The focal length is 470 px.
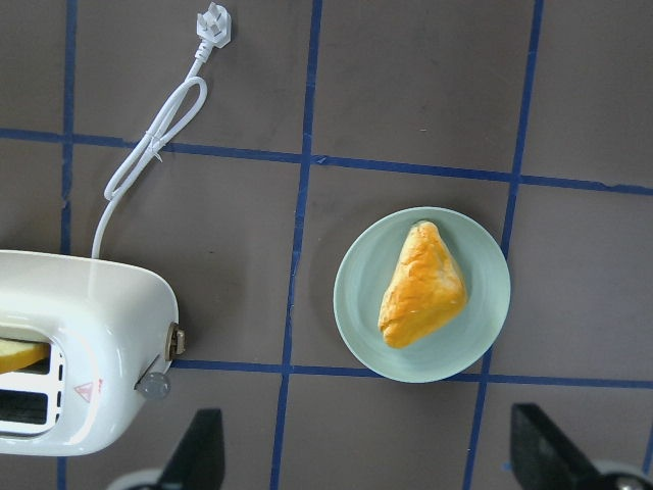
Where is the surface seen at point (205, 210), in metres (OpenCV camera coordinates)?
(-0.132, -0.037, 0.511)

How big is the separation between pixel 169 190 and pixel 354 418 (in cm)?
33.5

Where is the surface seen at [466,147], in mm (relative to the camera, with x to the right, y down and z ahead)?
(153, -108, 525)

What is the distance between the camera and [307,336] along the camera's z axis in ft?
1.78

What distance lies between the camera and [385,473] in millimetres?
577

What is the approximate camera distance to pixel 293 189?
0.52 metres

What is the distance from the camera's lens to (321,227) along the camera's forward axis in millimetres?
524

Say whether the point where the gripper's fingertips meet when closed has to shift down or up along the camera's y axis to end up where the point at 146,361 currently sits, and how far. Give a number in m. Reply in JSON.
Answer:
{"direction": "down", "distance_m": 0.042}

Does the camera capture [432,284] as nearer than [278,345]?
Yes

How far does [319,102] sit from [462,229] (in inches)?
8.13

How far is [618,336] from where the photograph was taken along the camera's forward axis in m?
0.58

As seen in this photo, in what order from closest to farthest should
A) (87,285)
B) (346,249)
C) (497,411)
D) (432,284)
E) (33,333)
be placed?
(33,333) < (87,285) < (432,284) < (346,249) < (497,411)

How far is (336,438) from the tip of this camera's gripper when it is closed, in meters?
0.44

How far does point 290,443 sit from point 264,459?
0.118 ft

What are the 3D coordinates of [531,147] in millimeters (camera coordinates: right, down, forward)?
(226, -109, 531)

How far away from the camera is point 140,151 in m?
0.48

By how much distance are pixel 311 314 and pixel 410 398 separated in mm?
158

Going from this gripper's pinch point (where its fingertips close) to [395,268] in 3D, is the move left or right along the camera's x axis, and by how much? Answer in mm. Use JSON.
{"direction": "right", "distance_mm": 63}

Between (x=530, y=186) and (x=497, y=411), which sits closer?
(x=530, y=186)

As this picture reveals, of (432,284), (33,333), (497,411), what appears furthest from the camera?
(497,411)

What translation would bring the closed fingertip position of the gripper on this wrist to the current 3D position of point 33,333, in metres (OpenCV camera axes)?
(-0.233, 0.008, 0.194)

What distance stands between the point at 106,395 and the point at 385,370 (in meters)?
0.29

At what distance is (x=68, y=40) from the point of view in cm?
47.4

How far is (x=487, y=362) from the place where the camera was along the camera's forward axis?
566 mm

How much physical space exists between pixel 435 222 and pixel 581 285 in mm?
201

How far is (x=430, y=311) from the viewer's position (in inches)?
19.78

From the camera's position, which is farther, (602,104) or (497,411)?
(497,411)
